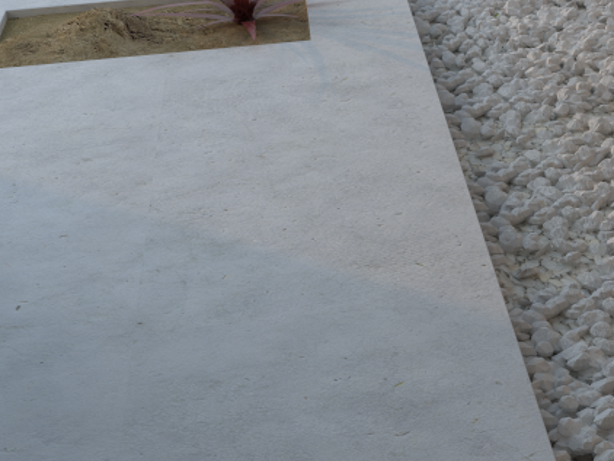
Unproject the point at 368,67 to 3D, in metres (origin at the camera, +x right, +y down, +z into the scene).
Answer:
(0.18, -0.47, 3.86)

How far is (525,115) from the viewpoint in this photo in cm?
375

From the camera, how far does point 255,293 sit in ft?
9.14

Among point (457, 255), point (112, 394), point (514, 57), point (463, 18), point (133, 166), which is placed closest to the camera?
point (112, 394)

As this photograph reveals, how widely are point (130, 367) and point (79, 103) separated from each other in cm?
141

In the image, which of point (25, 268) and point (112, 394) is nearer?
point (112, 394)

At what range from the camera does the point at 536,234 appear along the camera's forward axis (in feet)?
10.0

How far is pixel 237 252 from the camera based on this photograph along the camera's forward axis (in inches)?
116

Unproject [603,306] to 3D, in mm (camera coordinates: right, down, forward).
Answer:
(644, 162, 2767)

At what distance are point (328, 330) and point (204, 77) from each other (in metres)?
1.47

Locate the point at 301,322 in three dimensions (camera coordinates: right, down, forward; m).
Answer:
(-0.01, 0.19, 2.67)

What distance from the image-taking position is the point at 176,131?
358 cm

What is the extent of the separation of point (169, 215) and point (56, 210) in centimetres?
29

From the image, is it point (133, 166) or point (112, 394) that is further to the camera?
point (133, 166)

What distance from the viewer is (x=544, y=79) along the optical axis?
12.8 ft

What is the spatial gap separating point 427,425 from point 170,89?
1814 mm

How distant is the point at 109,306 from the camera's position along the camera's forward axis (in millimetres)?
2794

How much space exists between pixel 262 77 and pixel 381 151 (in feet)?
2.14

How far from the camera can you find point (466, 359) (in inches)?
97.9

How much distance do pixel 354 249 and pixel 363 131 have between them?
634 mm

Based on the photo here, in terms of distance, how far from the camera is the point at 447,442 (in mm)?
2262

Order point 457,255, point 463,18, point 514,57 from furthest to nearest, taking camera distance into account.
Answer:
point 463,18
point 514,57
point 457,255
